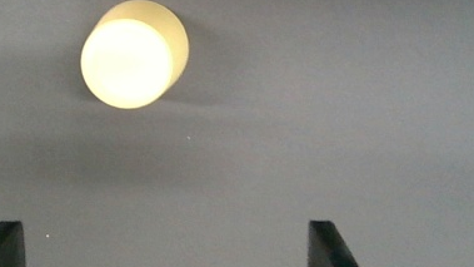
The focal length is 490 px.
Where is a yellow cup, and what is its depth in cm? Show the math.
Position in the image: (133, 59)
Endpoints: (100, 20), (168, 88)
Span in pixels = √((168 − 100)² + (88 − 20)²) = 96 px
Actual span ≈ 6.2 cm
Depth = focal length × actual span ÷ span in pixels = 490 × 6.2 ÷ 96 = 31.6 cm
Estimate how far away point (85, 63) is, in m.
0.305
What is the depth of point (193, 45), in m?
0.389
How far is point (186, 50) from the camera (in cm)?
38.3
